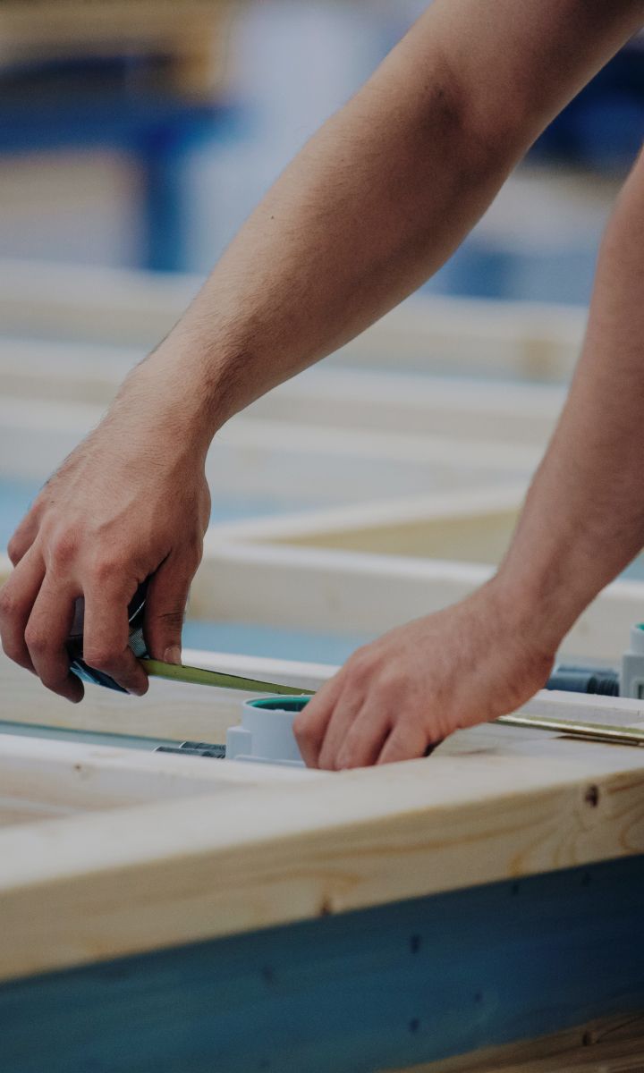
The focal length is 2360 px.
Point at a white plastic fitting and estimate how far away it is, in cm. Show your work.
Position in the image: (266, 731)
Edge pixels: (226, 758), (307, 697)
Apparent size = sqrt((307 - 226)**2 + (758 - 697)**2) = 101 px
Real size ~ 6.5 cm
Depth = focal length * real size / apparent size = 2360 * 6.5 / 101 = 151.9 cm
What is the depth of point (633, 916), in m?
1.448
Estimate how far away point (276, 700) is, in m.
1.532
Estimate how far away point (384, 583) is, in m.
2.129
